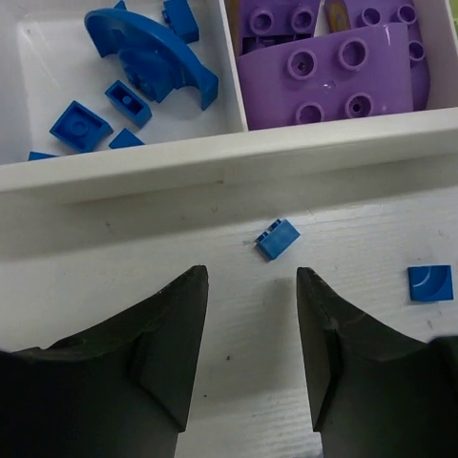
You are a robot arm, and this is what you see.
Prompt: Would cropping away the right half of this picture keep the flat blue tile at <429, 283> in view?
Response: no

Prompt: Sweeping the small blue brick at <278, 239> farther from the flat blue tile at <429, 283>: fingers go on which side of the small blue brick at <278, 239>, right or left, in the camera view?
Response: right

